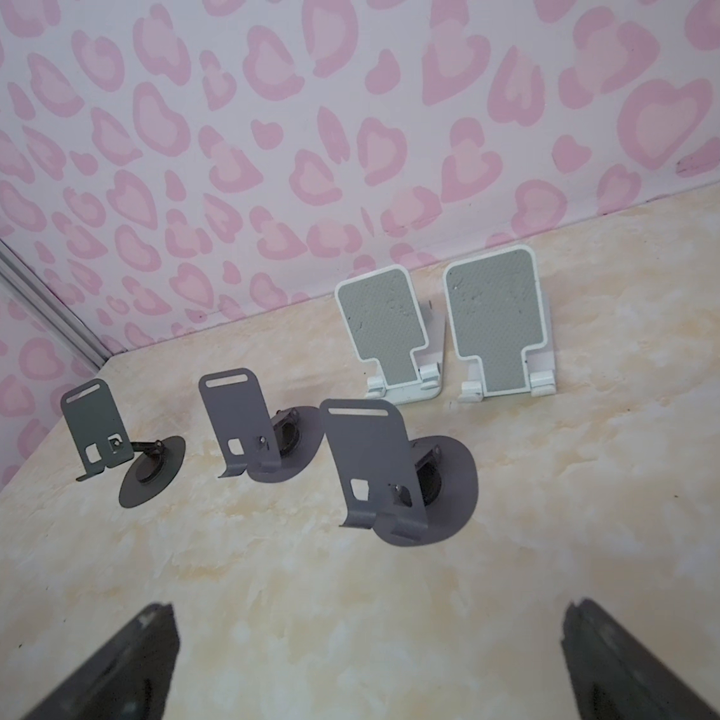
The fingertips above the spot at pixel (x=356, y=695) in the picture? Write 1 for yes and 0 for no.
1
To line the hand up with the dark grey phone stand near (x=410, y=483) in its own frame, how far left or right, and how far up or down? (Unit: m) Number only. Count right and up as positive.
(+0.028, -0.071)
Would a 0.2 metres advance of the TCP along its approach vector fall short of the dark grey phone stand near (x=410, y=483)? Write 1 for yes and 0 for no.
0
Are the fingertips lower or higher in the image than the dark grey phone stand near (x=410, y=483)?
lower
